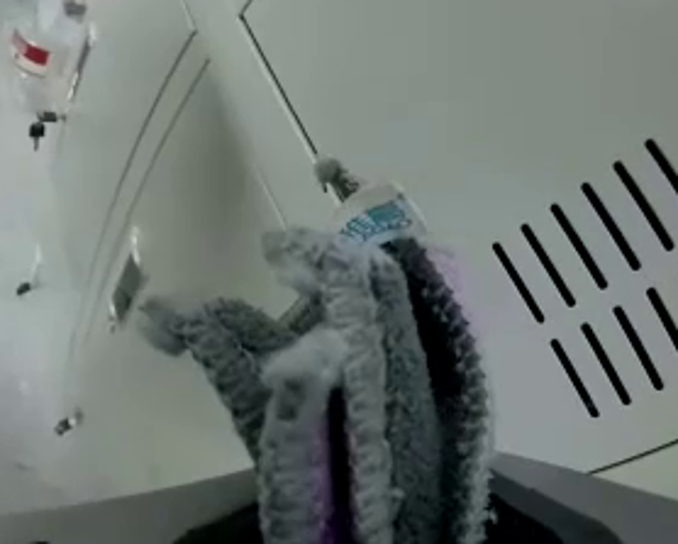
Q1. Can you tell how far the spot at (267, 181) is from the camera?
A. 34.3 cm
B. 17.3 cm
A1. B

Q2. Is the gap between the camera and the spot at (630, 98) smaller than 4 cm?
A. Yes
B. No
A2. B

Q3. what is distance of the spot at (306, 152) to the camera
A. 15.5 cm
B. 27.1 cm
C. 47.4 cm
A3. A

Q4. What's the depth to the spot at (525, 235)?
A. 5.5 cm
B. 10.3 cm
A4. B

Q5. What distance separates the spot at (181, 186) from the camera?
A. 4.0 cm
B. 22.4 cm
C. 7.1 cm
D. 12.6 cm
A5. B

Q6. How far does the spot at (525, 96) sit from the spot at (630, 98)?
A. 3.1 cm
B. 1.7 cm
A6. A

